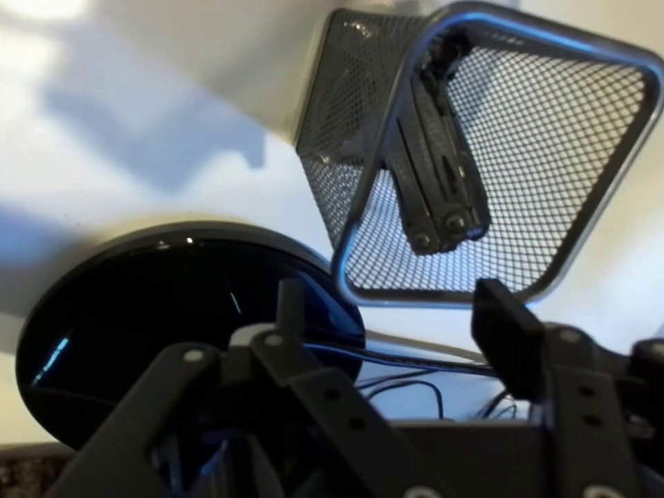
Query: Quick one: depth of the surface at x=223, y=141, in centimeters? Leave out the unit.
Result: 23.9
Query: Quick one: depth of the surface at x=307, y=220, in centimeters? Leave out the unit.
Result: 27.9
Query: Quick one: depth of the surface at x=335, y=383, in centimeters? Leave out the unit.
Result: 9.8
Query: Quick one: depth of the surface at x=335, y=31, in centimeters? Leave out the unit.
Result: 21.5
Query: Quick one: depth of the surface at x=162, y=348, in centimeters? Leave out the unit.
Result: 28.1
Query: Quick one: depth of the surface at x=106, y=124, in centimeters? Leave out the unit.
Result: 21.8
